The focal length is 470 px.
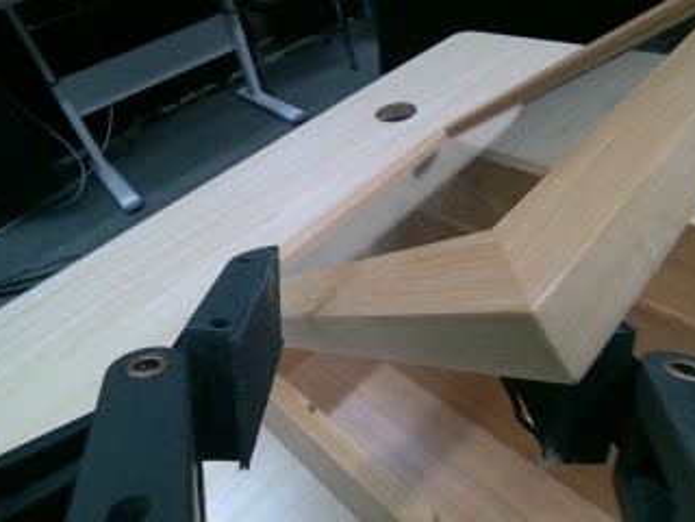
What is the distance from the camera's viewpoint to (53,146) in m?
2.077

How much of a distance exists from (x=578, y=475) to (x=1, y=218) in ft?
7.250

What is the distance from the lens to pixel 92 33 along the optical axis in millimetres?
1854

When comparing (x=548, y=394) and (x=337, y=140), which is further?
(x=337, y=140)

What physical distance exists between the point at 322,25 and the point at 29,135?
6.148ft

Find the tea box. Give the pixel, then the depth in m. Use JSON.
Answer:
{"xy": [450, 433], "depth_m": 0.268}

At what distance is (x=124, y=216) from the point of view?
1716 mm

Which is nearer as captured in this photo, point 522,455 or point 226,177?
point 522,455

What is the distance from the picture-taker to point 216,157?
1.923 metres

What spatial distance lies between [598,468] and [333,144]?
1.354ft

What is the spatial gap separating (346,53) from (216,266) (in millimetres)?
2484

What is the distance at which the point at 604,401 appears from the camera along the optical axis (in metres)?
0.078

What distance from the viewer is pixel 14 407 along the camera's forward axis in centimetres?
33.6

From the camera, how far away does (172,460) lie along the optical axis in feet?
0.170

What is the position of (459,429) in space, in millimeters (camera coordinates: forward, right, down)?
(269, 64, 96)

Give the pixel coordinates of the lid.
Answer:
(537,262)

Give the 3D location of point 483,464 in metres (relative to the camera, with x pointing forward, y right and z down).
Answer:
(0.252, 0.073, 0.109)

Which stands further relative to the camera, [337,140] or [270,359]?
[337,140]

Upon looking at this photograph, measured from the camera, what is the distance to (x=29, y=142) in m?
1.578
